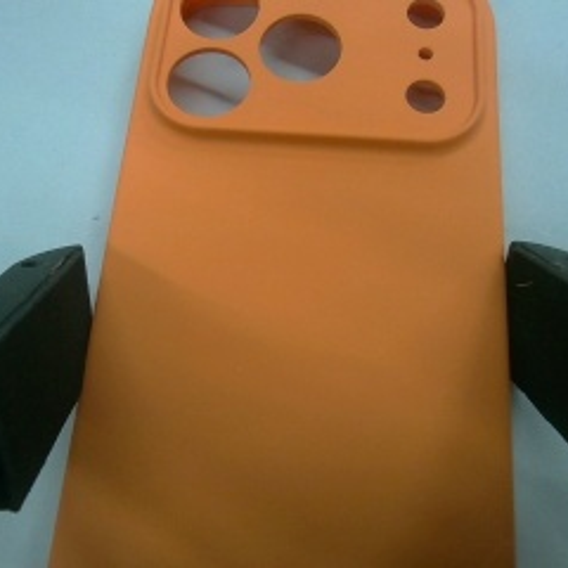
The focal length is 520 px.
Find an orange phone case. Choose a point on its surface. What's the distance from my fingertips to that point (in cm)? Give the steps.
Where the fingertips would meet: at (297, 313), depth ≈ 11.2 cm
Orange phone case: at (289, 434), depth ≈ 8.4 cm
Ahead = object depth − fingertip depth = 8.4 − 11.2 = -2.8 cm
Right of the fingertips ≈ -0.3 cm
Down from the fingertips ≈ 1.8 cm
Total distance = √(ahead² + right² + down²) = √((-2.8)² + (-0.3)² + 1.8²) = 3.3 cm
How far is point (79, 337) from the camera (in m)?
0.087
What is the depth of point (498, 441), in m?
0.082
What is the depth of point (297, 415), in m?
0.084
